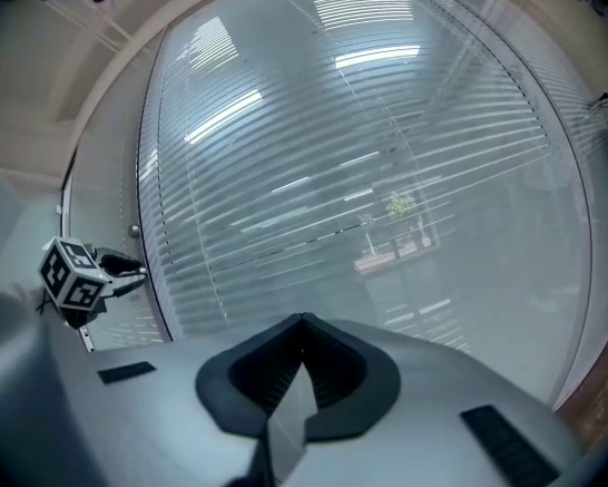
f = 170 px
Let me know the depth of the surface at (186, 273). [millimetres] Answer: Roughly 302 mm from the viewpoint.
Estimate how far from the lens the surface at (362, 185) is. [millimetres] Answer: Depth: 227 mm.
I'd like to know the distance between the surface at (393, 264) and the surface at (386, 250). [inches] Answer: About 1 in apart.
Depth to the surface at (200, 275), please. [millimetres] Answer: The depth is 293 mm.
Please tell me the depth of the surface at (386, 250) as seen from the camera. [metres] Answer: Somewhere near 0.23 m.
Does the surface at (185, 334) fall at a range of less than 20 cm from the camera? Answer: no
